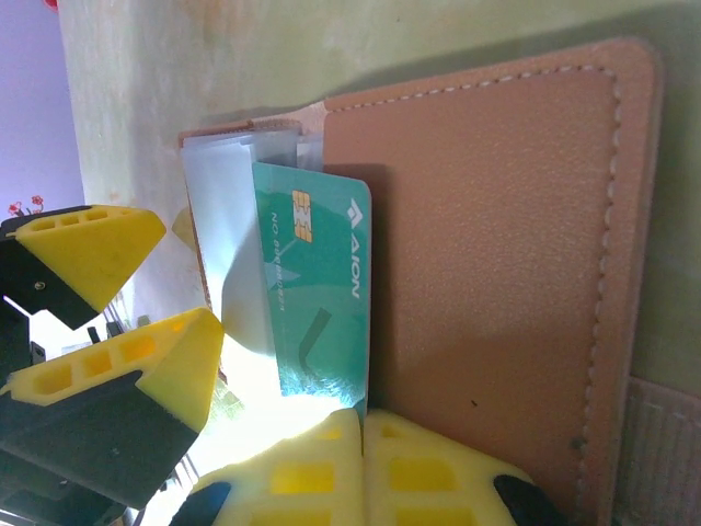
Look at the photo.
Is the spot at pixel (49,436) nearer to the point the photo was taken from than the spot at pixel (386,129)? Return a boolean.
False

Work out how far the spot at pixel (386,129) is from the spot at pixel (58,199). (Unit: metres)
Approx. 0.662 meters.

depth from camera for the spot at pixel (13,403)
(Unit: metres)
Approx. 0.118 meters.

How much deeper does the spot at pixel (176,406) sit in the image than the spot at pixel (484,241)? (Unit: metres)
Approx. 0.070 meters.

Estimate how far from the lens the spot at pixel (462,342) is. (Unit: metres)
Approx. 0.075 meters.

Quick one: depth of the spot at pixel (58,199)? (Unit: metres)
Approx. 0.589 meters.

